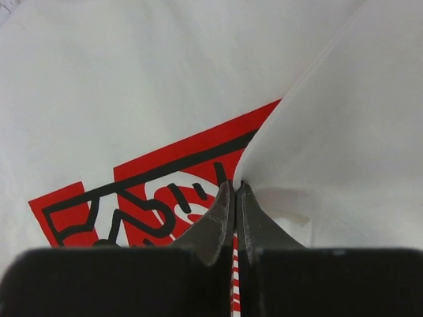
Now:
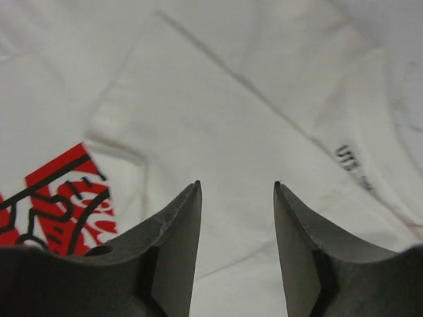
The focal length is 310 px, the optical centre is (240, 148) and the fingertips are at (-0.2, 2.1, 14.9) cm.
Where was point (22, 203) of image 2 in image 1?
[107, 200]
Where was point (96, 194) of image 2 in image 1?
[207, 209]
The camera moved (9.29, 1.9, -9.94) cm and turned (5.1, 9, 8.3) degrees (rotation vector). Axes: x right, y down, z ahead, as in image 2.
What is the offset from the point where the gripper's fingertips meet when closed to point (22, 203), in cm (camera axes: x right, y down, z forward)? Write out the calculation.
Match in image 1: (107, 200)
Lens distortion: small
With the camera's turn undone = (107, 200) rotated by (-5.1, -9, -8.3) degrees = (53, 259)
Parallax in y = 259 − 203 = 56 px
Pixels from centre = 259 − 148 = 111 px
Depth = (focal length × move down − pixels from centre × move ahead) / parallax = (310 × 1.9 − 111 × (-9.94)) / 56 = (589 − (-1103.34)) / 56 = 1692.34 / 56 = 30.2 cm
Right of the camera ≈ -21.6 cm
Down from the camera ≈ 5.4 cm
Offset = (right, down, depth) − fingertips = (-21.6, 5.4, 30.2) − (-0.2, 2.1, 14.9) = (-21.4, 3.3, 15.3) cm
Is that point where the fingertips would close? no
